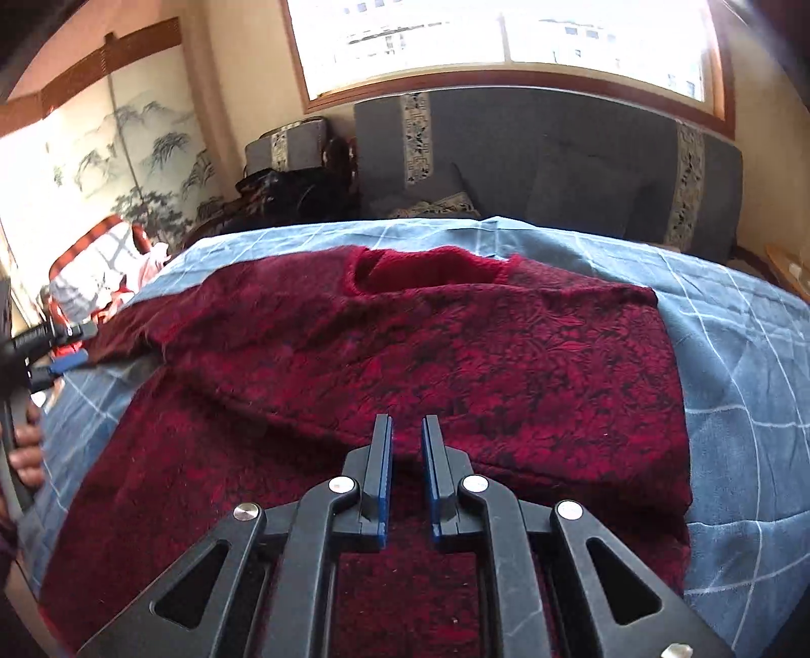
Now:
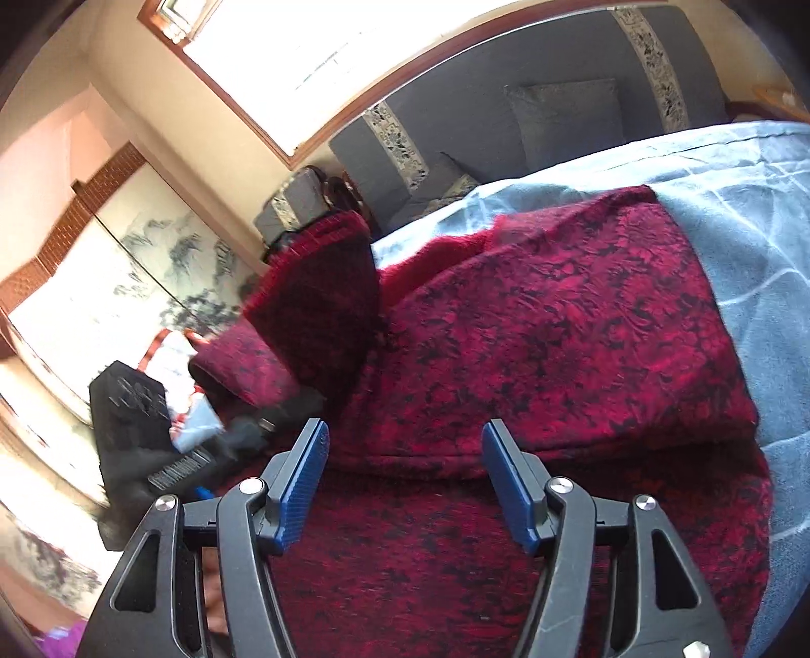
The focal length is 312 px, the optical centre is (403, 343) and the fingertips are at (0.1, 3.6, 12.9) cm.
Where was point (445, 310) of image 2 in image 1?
[451, 321]
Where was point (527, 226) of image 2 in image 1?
[541, 277]
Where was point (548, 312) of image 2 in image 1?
[550, 362]
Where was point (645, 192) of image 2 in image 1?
[651, 297]
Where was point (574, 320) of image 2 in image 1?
[572, 378]
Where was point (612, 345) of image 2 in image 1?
[600, 409]
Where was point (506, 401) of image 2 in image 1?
[497, 421]
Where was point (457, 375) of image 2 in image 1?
[453, 385]
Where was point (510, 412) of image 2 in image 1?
[498, 432]
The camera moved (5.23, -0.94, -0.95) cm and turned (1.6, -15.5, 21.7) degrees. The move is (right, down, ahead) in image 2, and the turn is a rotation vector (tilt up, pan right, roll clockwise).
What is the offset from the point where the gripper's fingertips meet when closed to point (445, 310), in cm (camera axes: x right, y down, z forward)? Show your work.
Same point in image 1: (451, 321)
Lens distortion: small
With the camera's turn undone = (451, 321) rotated by (-1.6, 15.5, -21.7) degrees = (530, 294)
Parallax in x = 530 - 445 = 85 px
Pixels from centre = 530 - 403 = 127 px
Depth = (focal length * move right - pixels from centre * move ahead) / parallax = (312 * 5.23 - 127 * (-0.95)) / 85 = (1631.76 - (-120.65)) / 85 = 1752.41 / 85 = 20.6 cm
Right of the camera = (x - centre x) * depth / focal length = (445 - 403) * 20.6 / 312 = 2.8 cm
Down from the camera = (y - centre y) * depth / focal length = (310 - 343) * 20.6 / 312 = -2.2 cm
From the fingertips = (right, down, depth) - fingertips = (2.8, -2.2, 20.6) - (0.1, 3.6, 12.9) = (2.7, -5.8, 7.7) cm
Between the fingers? no
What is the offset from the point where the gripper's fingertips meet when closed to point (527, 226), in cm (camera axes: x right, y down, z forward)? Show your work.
Same point in image 1: (541, 277)
Lens distortion: noticeable, but triangulation still works here
With the camera's turn undone = (541, 277) rotated by (-1.6, 15.5, -21.7) degrees = (613, 205)
Parallax in x = 613 - 527 = 86 px
Pixels from centre = 613 - 403 = 210 px
Depth = (focal length * move right - pixels from centre * move ahead) / parallax = (312 * 5.23 - 210 * (-0.95)) / 86 = (1631.76 - (-199.5)) / 86 = 1831.26 / 86 = 21.3 cm
Right of the camera: about 9.5 cm
Down from the camera: about -8.9 cm
From the fingertips = (right, down, depth) - fingertips = (9.5, -8.9, 21.3) - (0.1, 3.6, 12.9) = (9.4, -12.5, 8.4) cm
Between the fingers? no
